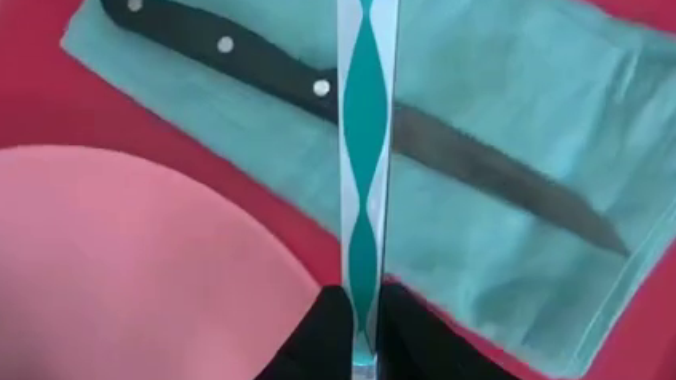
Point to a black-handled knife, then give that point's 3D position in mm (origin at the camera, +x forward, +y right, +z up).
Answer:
[267,64], at (199, -27, 48)

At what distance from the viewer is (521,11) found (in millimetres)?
199

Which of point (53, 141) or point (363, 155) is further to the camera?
point (53, 141)

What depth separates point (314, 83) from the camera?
197mm

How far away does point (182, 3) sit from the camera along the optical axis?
208 mm

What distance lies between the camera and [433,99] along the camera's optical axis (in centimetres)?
19.8

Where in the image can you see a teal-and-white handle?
(363, 120)

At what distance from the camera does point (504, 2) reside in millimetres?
200

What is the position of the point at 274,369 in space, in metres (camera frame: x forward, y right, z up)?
(0.067, -0.009, -0.024)

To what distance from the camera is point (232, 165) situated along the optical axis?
0.202 metres

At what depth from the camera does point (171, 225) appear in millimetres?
189

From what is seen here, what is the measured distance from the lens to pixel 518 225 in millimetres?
190

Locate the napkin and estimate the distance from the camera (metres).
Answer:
(571, 107), 0.194 metres

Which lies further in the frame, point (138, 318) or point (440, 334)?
point (138, 318)

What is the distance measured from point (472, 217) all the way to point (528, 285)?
1.21 inches

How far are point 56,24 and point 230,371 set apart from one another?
0.528ft

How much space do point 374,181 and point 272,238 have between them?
8.6 cm

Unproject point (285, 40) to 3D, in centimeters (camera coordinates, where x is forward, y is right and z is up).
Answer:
(20.4, -2.1, 5.8)

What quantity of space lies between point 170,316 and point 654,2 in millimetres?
219

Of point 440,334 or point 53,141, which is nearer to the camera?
point 440,334
